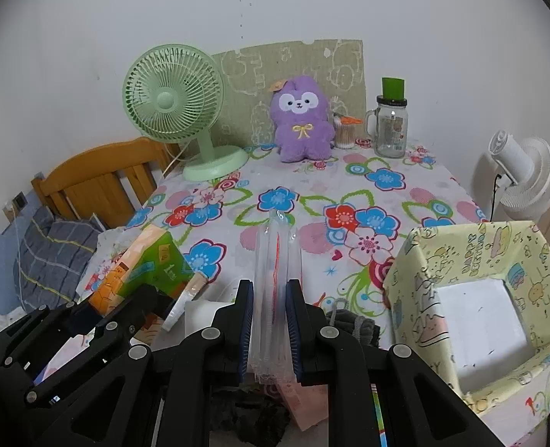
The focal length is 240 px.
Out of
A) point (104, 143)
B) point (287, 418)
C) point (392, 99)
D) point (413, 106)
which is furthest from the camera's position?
point (104, 143)

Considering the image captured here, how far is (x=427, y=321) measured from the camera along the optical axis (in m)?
0.126

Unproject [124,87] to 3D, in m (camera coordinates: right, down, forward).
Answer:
(-0.301, -0.279, 0.352)

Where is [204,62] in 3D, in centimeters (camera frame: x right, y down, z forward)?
(-12.5, -29.4, 34.6)

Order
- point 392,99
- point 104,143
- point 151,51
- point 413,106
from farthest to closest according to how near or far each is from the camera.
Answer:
point 104,143, point 413,106, point 392,99, point 151,51

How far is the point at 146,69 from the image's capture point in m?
0.330

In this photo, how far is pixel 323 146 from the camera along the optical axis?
505mm

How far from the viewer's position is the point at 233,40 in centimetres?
46.9

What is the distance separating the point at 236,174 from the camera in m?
0.525

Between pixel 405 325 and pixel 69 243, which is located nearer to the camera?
pixel 405 325

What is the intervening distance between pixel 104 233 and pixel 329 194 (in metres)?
0.684

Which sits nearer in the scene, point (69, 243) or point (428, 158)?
point (428, 158)

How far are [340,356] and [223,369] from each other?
37mm

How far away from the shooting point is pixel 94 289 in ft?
0.995

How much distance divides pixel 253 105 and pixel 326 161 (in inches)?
10.20

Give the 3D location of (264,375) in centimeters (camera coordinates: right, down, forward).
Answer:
(-0.5, 8.0, 10.7)

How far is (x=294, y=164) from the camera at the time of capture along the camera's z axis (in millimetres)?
520

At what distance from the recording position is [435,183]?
39.8 cm

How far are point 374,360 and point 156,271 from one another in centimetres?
13.6

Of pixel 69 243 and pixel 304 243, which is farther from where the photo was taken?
pixel 69 243

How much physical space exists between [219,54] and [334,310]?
62.8cm

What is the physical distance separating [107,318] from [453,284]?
0.320m

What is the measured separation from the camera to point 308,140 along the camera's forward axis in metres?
0.497
